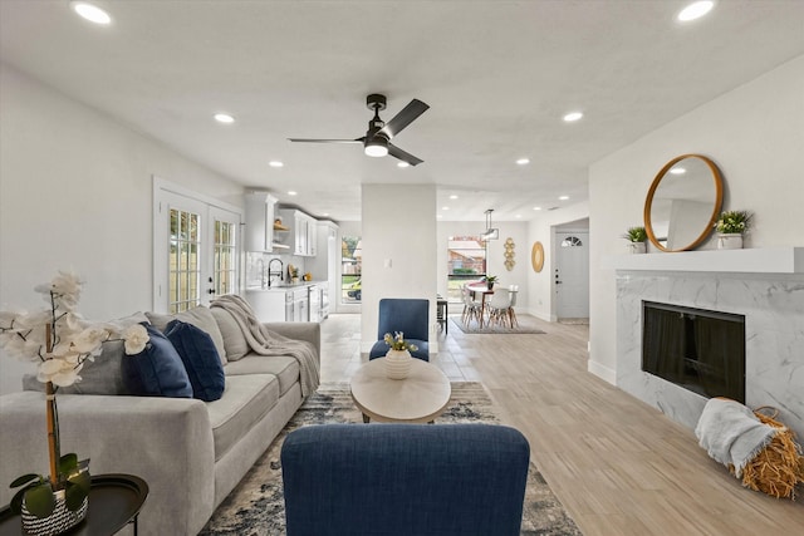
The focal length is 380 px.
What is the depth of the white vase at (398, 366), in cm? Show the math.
Opposite edges: (398, 350), (398, 379)
Physical size ≈ 19.9 cm
Apparent size = 379 − 350 = 29 px
Depth = focal length × physical size / apparent size = 380 × 19.9 / 29 = 260.8 cm
